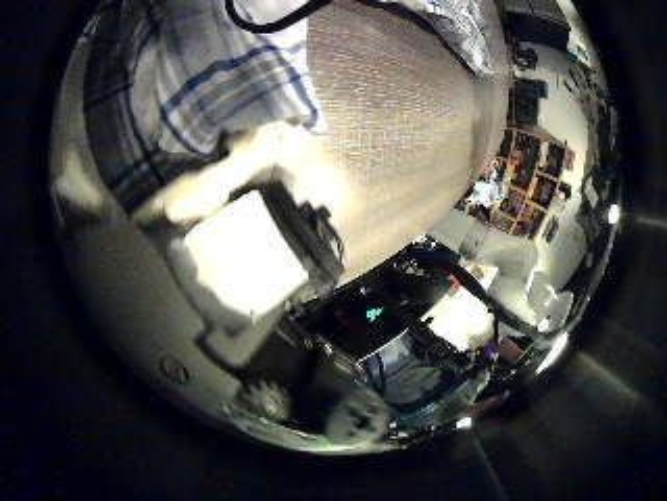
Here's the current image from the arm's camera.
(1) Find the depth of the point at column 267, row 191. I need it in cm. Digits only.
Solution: 7.5
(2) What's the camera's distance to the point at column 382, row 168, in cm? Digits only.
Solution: 10.9
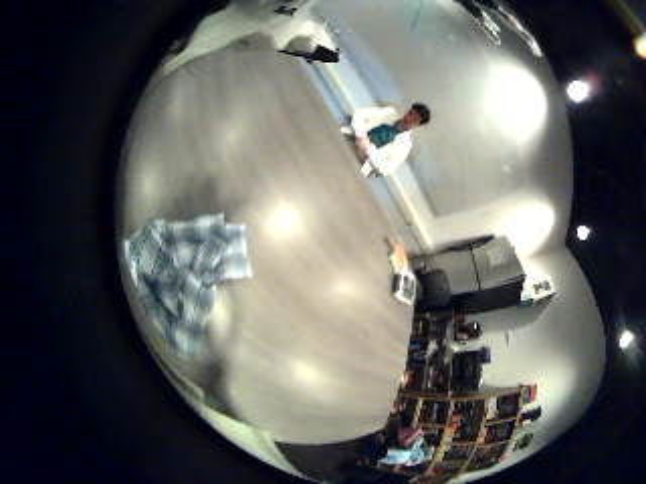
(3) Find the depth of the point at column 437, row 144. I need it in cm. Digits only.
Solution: 154.6
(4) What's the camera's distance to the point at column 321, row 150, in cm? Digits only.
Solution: 58.7
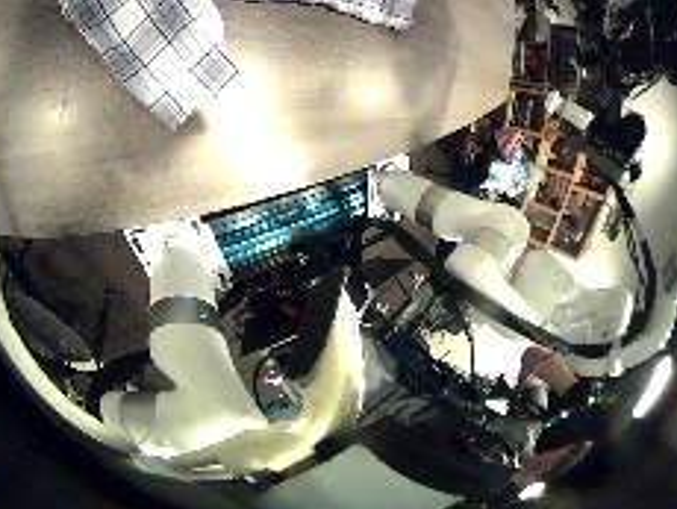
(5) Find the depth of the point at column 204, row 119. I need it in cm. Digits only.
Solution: 17.4
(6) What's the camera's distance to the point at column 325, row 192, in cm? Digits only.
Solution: 44.2
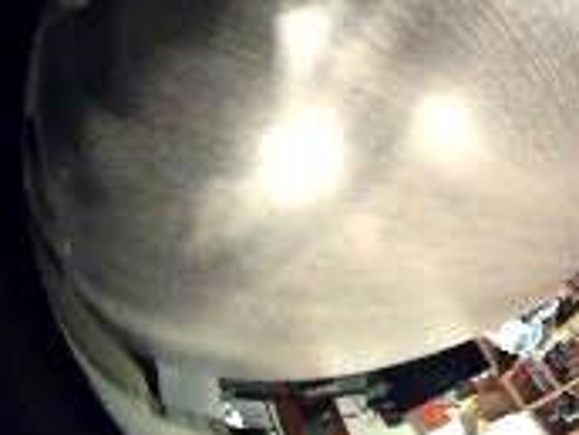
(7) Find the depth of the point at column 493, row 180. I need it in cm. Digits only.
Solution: 9.1
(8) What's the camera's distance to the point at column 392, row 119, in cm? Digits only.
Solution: 7.4
